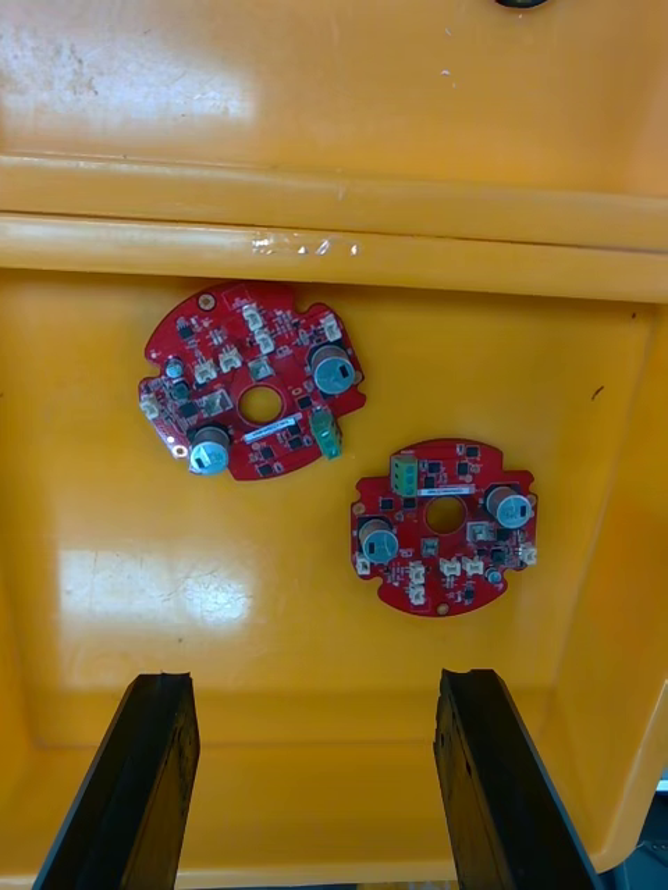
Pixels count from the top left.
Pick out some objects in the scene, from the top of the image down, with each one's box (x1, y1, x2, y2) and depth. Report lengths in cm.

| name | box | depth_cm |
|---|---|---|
| yellow plastic bin | [0, 0, 668, 887] | 15.9 |
| red circuit board | [139, 282, 366, 480] | 22.1 |
| red circuit board | [351, 439, 537, 617] | 26.3 |

